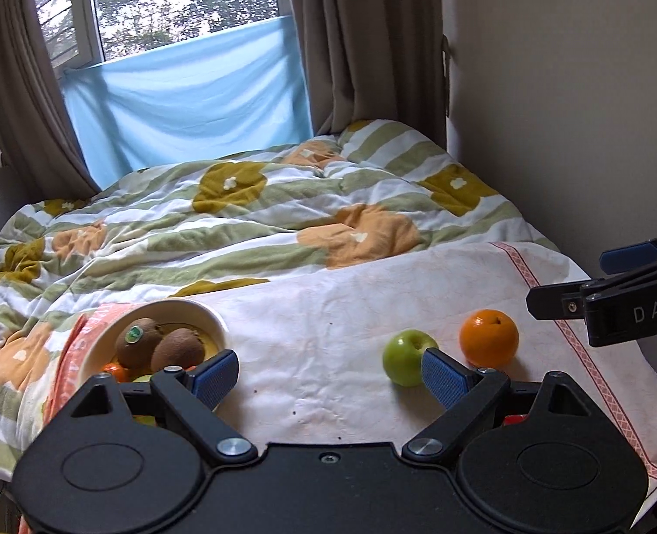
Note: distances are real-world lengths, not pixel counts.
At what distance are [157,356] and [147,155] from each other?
142.5 cm

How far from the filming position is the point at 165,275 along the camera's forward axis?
75.0 centimetres

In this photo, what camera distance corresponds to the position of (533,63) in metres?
0.702

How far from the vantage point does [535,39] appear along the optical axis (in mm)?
648

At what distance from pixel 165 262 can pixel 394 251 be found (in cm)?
58.1

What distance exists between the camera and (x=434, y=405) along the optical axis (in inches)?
10.47

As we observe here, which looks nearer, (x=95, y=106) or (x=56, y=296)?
(x=56, y=296)

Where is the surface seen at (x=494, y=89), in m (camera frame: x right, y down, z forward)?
(0.597, -0.650, 0.935)

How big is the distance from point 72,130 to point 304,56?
111.1 centimetres

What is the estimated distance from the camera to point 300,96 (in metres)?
1.357

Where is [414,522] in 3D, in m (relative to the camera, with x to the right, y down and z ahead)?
(0.013, 0.039, 0.037)

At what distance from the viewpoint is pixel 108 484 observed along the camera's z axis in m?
0.037

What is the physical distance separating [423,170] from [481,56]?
55.3 cm

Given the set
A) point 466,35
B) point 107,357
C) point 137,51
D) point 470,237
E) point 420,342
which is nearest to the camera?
point 420,342

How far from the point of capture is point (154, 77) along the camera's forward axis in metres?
1.131

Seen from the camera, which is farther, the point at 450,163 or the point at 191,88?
the point at 191,88

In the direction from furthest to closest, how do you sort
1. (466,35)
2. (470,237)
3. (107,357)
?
(466,35), (470,237), (107,357)

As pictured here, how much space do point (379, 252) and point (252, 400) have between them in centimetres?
49.0

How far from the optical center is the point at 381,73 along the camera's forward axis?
3.589 feet

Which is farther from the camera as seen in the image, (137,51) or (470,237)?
(137,51)

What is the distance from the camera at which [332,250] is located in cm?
71.8

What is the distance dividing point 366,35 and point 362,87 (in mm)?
218

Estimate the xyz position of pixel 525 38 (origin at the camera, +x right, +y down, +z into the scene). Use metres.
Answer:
(0.611, -0.725, 0.685)
